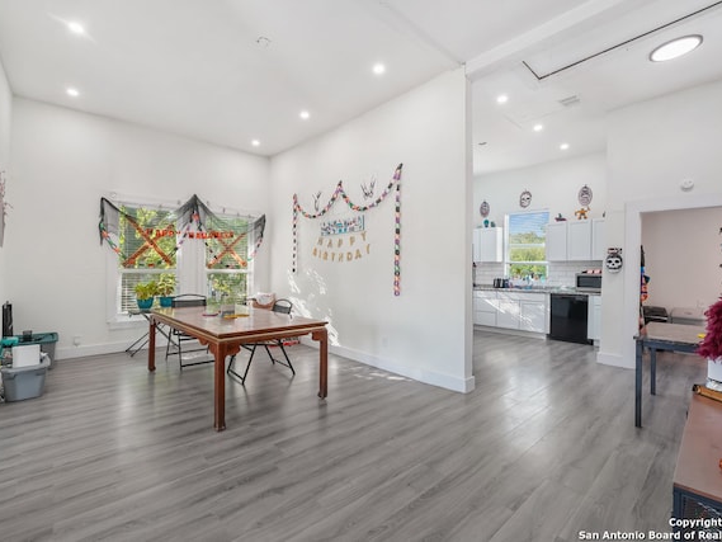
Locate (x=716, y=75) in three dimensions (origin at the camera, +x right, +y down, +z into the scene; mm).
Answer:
(3788, -2087, 3942)

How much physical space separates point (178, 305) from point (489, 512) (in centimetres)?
418

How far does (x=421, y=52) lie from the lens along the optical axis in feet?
11.3

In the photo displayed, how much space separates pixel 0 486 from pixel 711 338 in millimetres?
4051

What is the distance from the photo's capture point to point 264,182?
21.5ft

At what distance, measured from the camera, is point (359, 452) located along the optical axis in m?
2.42

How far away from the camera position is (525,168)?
23.8 feet

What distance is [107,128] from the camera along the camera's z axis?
491cm

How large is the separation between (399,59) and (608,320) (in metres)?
4.16

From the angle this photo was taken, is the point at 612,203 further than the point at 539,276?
No

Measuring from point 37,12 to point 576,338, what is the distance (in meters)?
7.66

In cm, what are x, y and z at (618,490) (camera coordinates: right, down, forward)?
(144, 123, 205)

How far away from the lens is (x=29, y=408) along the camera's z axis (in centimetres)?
300

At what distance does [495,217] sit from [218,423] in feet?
22.3

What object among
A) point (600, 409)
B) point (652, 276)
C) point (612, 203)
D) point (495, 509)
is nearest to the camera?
point (495, 509)

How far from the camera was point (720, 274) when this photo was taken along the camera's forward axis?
5856mm

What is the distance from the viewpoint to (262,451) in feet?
7.89

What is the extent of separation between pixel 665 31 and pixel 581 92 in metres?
1.14

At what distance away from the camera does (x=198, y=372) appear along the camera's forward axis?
4.13 m

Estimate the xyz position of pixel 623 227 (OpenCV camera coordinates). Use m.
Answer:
(3.35, -0.55, 4.67)

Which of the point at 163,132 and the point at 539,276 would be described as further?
the point at 539,276

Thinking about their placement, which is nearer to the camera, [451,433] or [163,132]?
[451,433]

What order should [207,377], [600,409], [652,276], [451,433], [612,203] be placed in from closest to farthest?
[451,433] → [600,409] → [207,377] → [612,203] → [652,276]
